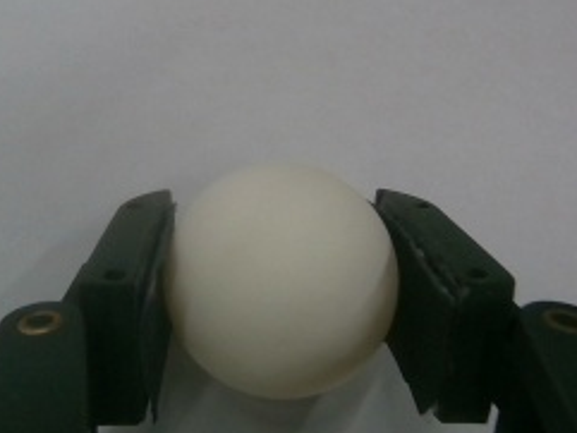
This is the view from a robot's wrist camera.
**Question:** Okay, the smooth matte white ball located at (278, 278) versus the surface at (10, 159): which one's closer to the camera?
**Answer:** The smooth matte white ball located at (278, 278) is nearer.

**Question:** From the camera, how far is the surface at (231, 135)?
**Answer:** Its depth is about 13.0 cm.

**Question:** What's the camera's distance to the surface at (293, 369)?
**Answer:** Somewhere near 6.8 cm.

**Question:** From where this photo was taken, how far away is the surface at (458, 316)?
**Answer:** About 6.5 cm.

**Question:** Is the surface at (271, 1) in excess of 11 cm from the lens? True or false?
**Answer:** true

